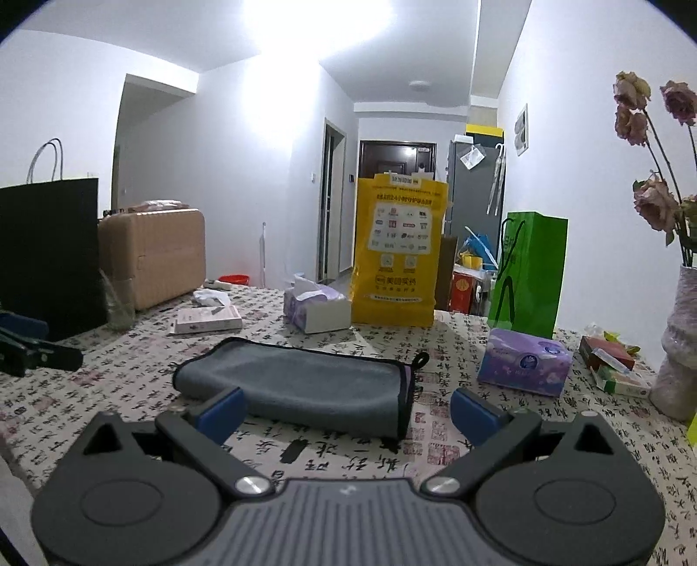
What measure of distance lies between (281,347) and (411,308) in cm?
28.4

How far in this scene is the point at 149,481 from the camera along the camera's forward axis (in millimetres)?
49

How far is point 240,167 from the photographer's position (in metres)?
2.88

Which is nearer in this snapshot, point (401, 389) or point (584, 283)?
point (401, 389)

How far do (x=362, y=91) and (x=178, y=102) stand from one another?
2.42m

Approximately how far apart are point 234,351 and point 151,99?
4204 mm

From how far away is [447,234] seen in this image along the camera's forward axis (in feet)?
10.09

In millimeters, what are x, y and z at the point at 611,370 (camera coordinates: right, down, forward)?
(464, 101, 430)

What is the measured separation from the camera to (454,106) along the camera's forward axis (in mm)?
3786

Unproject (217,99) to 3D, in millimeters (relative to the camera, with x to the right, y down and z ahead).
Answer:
(-1445, -2337, 2747)

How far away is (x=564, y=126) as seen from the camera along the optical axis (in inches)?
42.64

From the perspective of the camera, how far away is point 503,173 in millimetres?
2653

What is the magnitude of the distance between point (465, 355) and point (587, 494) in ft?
1.73

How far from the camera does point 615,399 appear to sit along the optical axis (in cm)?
37.7

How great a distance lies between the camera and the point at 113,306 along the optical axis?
542 millimetres

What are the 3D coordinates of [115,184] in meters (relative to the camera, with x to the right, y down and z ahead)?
(-3.280, -1.813, 3.371)

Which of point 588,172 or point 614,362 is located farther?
point 588,172

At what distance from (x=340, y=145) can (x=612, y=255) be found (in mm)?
3984

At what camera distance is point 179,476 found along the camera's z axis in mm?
53

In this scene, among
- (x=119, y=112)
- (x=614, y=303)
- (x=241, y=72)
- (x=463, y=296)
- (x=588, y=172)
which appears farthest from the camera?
(x=119, y=112)

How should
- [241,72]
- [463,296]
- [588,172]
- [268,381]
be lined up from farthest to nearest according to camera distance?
[241,72], [463,296], [588,172], [268,381]

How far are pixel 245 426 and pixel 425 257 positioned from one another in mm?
453

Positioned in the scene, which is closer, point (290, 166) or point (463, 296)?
point (463, 296)
